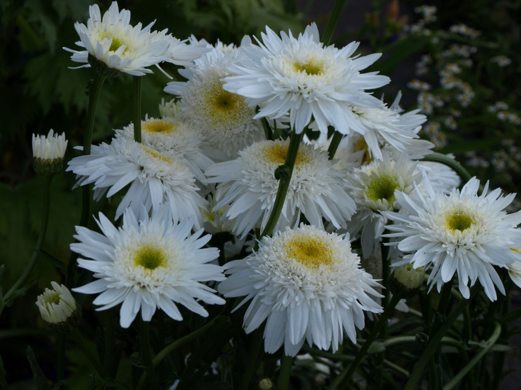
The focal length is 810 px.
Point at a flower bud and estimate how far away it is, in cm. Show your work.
Pixel: (58, 308)
Endpoints: (46, 288), (71, 327)
Size in pixels = √((71 - 46)² + (327 - 288)²) = 46 px
True size ≈ 2.8 cm
Distance from the camera = focal length × true size / size in pixels = 810 × 2.8 / 46 = 49.3 cm
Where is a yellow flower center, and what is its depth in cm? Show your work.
Pixel: (281, 154)
Endpoints: (264, 150), (307, 158)
Size in pixels = √((307 - 264)² + (158 - 150)²) = 44 px
True size ≈ 2.7 cm
Distance from the camera = focal length × true size / size in pixels = 810 × 2.7 / 44 = 49.7 cm
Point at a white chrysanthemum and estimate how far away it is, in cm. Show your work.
Pixel: (305, 78)
Endpoints: (229, 67), (386, 83)
Size in pixels = √((386 - 229)² + (83 - 67)²) = 158 px
True size ≈ 9.0 cm
Distance from the camera = focal length × true size / size in pixels = 810 × 9.0 / 158 = 46.1 cm
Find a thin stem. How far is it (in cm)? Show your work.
Pixel: (284, 184)
Endpoints: (268, 234), (303, 131)
Size in pixels = √((303 - 268)² + (234 - 131)²) = 109 px
True size ≈ 6.4 cm
Distance from the camera = focal length × true size / size in pixels = 810 × 6.4 / 109 = 47.6 cm
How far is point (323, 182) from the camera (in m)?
0.505
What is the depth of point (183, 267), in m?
0.455
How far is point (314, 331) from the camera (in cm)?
46.0
